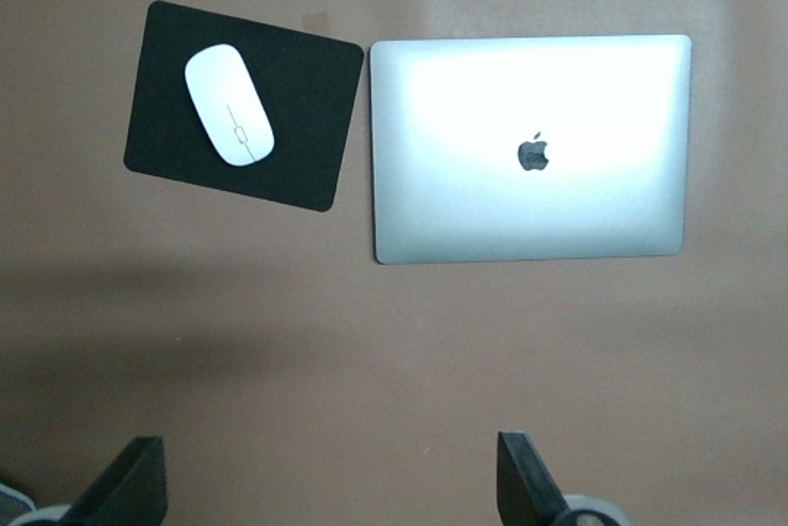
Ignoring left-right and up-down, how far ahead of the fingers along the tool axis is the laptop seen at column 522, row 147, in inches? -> 15.0 inches
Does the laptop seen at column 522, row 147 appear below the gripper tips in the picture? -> no
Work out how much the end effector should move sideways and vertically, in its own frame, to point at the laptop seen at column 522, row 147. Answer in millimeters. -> 154 millimeters to the right; 111 millimeters up
